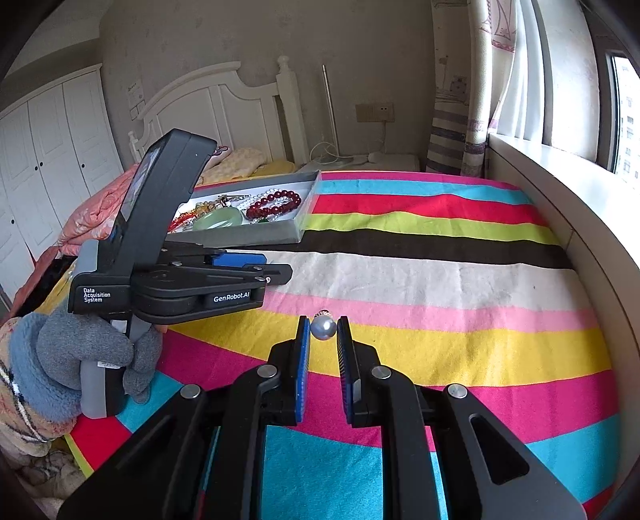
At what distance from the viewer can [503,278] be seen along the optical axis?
0.185m

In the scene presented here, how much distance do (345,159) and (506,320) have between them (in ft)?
3.392

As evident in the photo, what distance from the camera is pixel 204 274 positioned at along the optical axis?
13.4cm

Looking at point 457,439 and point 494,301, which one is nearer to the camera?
point 457,439

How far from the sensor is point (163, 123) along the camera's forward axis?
1.245 meters

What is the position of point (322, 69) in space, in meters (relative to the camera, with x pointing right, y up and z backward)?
(0.003, 0.904, -0.879)

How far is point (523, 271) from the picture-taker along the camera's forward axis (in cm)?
18.5

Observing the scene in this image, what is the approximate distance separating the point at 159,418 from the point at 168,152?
4.69 inches

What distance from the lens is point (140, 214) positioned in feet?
0.323

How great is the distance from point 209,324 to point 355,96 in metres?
1.126

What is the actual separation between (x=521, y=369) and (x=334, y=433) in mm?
134

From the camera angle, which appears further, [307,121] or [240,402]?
[307,121]

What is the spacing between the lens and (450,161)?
67.6 centimetres

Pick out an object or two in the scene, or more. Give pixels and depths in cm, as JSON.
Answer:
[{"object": "white headboard", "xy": [224, 107], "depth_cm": 109.1}]

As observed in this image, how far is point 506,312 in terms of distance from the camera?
157mm

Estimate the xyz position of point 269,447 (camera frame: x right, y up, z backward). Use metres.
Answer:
(-0.032, -0.111, -0.116)

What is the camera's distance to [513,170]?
34.9 centimetres

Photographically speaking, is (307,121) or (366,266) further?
(307,121)
